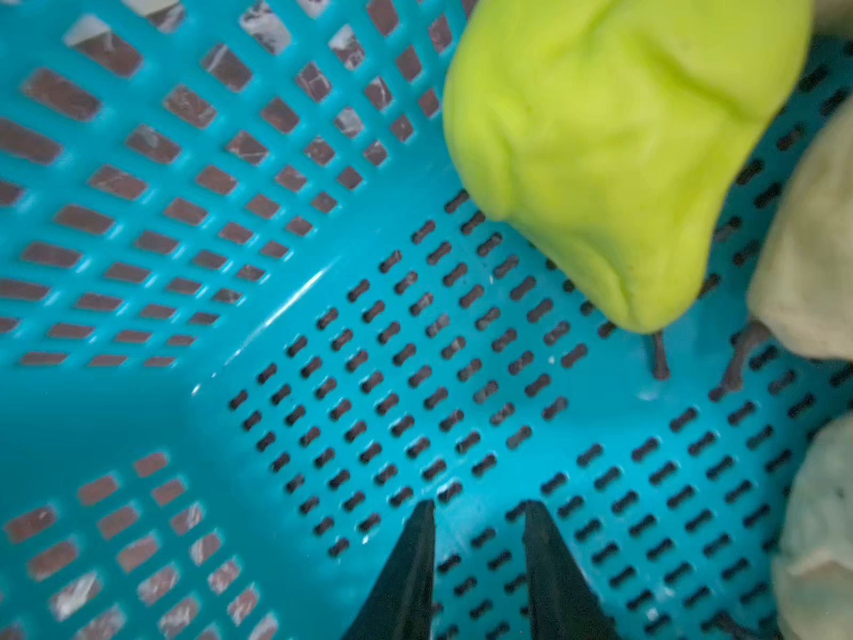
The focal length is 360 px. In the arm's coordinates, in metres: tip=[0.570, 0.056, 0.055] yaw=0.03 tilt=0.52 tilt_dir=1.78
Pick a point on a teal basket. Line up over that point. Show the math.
Teal basket: pixel (274, 350)
Going straight down, the gripper lands at: (488, 477)
Offset right in the picture: about -0.079 m
Offset up in the picture: about 0.039 m
Picture right, in the arm's axes = (cos(yaw), sin(yaw)) = (cos(0.03), sin(0.03)) = (1.000, 0.030)
Picture up, in the arm's axes = (-sin(yaw), cos(yaw)) = (-0.030, 1.000)
Move = offset right * picture right + offset up * picture up = -0.079 * (1.000, 0.030) + 0.039 * (-0.030, 1.000) = (-0.080, 0.037) m
Target = tip + move = (0.570, 0.056) + (-0.080, 0.037) = (0.490, 0.093) m
Length of the move = sqrt((-0.080)^2 + 0.037^2) = 0.088 m
Lined up already (within 0.02 m)? 0.088 >= 0.02, so no
